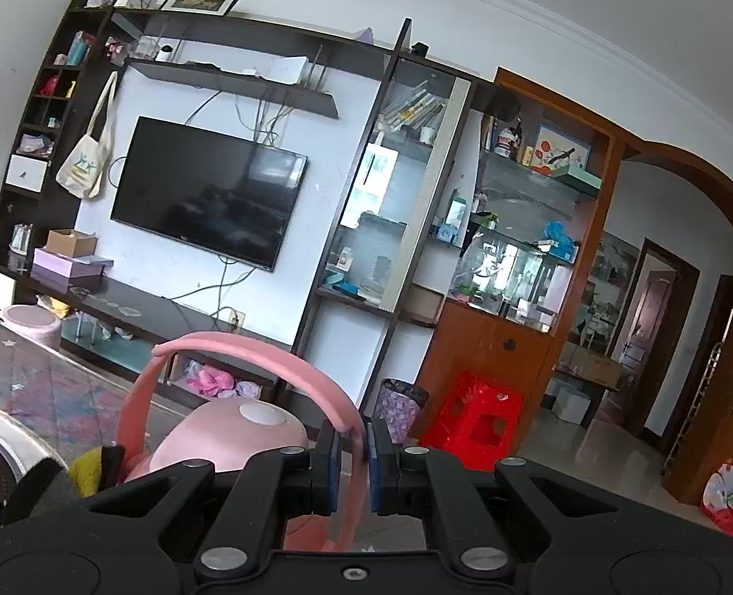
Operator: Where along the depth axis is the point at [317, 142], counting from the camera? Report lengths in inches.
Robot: Roughly 89.1 in
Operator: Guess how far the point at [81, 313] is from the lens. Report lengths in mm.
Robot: Roughly 1917 mm
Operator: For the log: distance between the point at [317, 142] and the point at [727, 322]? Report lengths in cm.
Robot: Roughly 447.7 cm
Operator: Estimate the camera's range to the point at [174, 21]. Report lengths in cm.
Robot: Roughly 194.8 cm
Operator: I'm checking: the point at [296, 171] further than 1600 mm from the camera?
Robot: Yes
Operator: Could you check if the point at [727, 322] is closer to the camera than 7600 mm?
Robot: Yes
